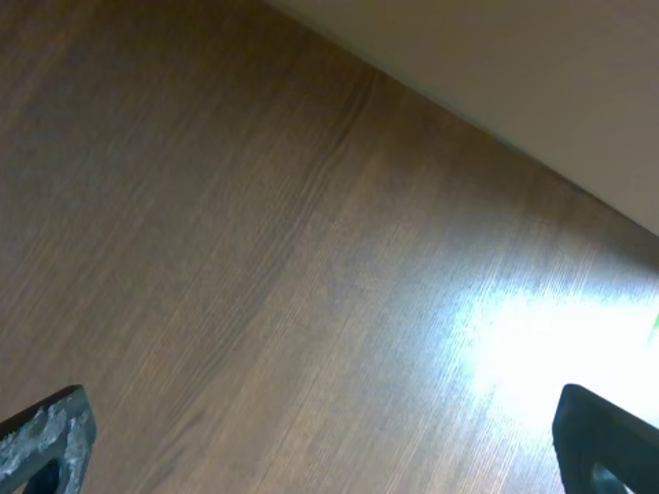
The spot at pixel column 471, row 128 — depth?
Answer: 18.5 in.
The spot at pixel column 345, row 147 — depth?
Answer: 17.4 in.
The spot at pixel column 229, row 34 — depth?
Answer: 17.2 in.
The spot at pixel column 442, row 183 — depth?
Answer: 17.9 in.
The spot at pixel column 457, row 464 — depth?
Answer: 16.6 in.
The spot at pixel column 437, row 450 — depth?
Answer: 16.6 in.
